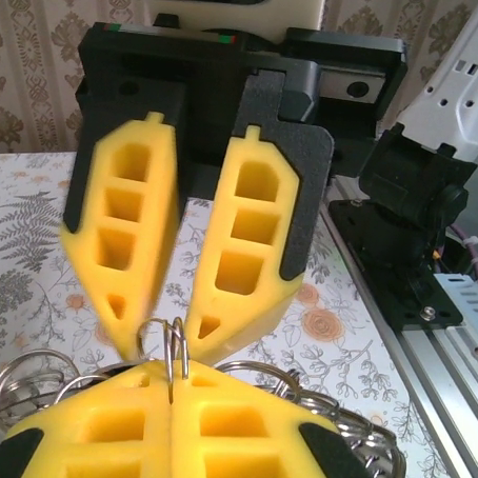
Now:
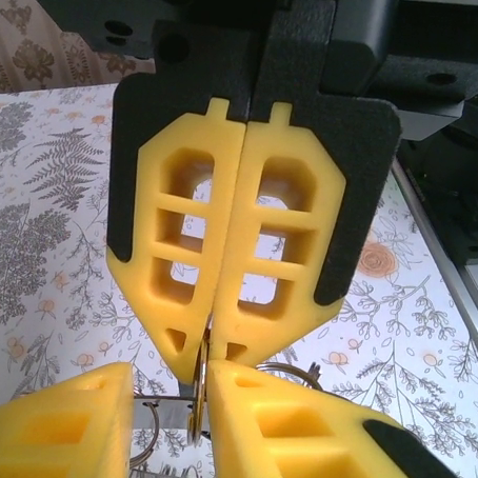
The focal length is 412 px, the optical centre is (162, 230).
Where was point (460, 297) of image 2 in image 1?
[399, 360]
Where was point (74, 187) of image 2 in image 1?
[38, 249]
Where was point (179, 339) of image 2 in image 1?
moved
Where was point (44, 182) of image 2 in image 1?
[8, 242]
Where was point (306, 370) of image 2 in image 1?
hidden
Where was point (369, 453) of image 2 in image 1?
on the gripper
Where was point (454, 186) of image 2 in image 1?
[388, 259]
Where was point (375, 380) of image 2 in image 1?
hidden
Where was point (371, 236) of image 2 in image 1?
[319, 302]
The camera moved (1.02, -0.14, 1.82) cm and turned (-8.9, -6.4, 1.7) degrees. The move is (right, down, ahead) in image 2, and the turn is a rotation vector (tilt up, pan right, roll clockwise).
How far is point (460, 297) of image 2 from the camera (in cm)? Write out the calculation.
In image 1: (399, 360)
Lens distortion: small
Corrected for the turn = (399, 360) rotated by (8.9, 6.4, -1.7) degrees = (458, 291)
Disparity in y = 291 - 297 = -6 px, too small to triangulate
Depth: about 34.0 cm
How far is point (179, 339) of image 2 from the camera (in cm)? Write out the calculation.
In image 1: it moved, so can't triangulate
Depth: about 9.5 cm
